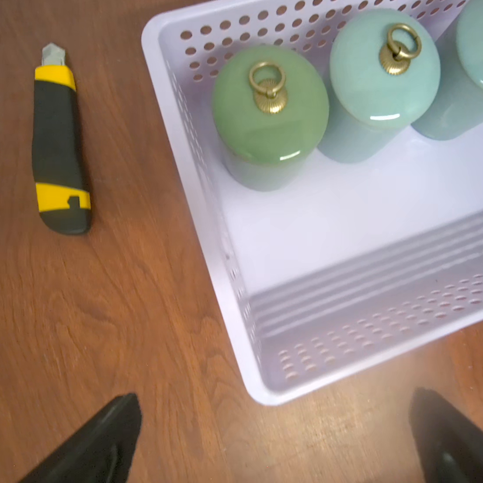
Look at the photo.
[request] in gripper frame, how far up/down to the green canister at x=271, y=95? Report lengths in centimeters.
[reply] Up 7.7 centimeters
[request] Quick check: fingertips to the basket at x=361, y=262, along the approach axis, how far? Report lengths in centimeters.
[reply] 17.7 centimeters
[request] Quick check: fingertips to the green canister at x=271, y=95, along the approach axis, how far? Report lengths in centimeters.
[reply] 14.0 centimeters
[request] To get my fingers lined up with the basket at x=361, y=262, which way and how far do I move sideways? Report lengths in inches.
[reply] Right 3.1 inches
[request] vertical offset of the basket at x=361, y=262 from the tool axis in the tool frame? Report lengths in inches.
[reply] Down 2.5 inches
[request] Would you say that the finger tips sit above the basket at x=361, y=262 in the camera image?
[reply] No
